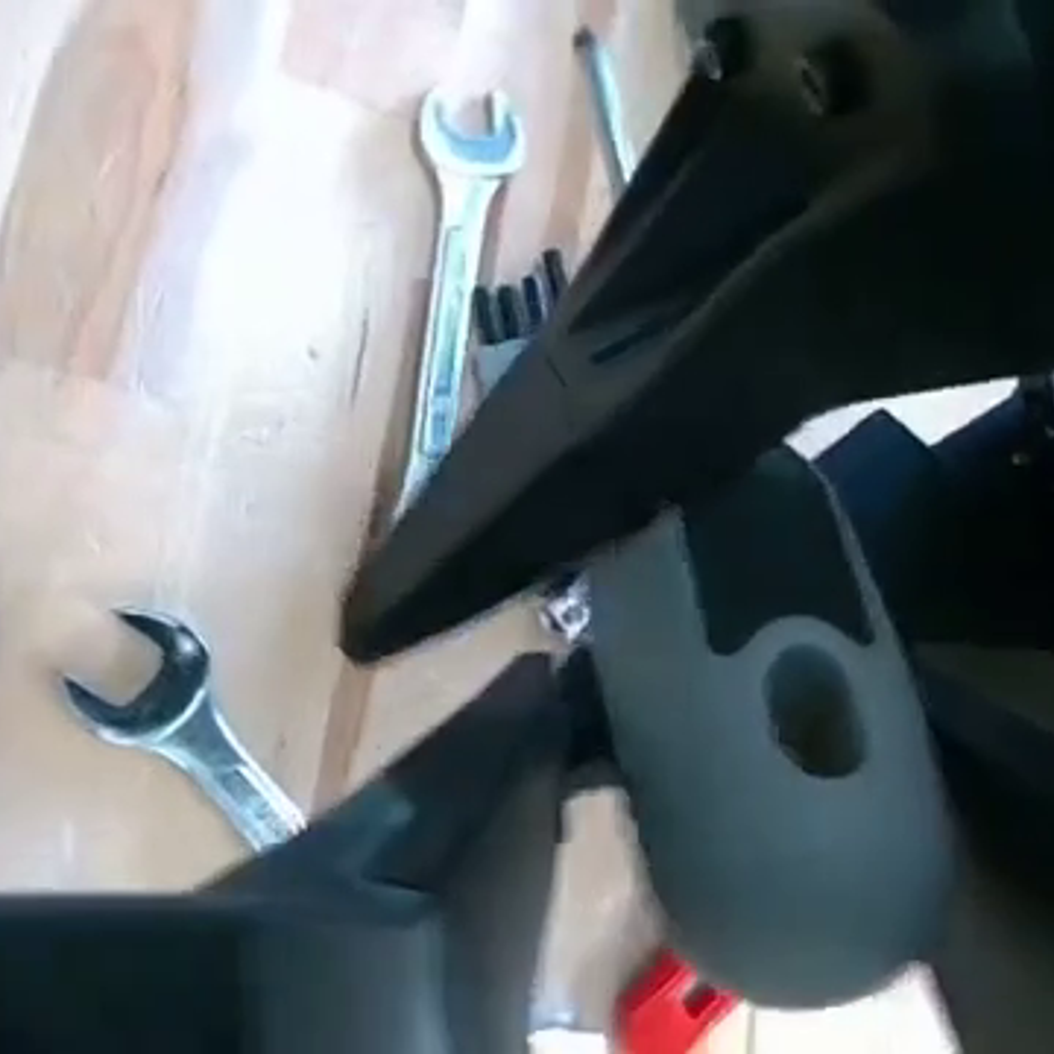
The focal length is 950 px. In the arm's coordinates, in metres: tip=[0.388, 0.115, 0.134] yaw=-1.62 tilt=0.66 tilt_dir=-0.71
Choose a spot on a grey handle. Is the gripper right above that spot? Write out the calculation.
Grey handle: pixel (777, 704)
Where the gripper would land: (725, 691)
Gap right in the picture ≈ -0.006 m, after correcting for the viewing angle (in raw pixels, the point is right of the landing spot)
Gap up in the picture ≈ 0.000 m
Picture right, in the arm's axes = (cos(yaw), sin(yaw)) = (cos(-1.62), sin(-1.62)) = (-0.049, -0.999)
Picture up, in the arm's axes = (-sin(yaw), cos(yaw)) = (0.999, -0.049)
Move = gap right × picture right + gap up × picture up = -0.006 × (-0.049, -0.999) + 0.000 × (0.999, -0.049) = (0.000, 0.006) m
New position = tip + move = (0.388, 0.115) + (0.000, 0.006) = (0.388, 0.121) m
Length of the move = √(0.000² + 0.006²) = 0.006 m
Lined up (within 0.02 m)? 0.006 < 0.02, so yes
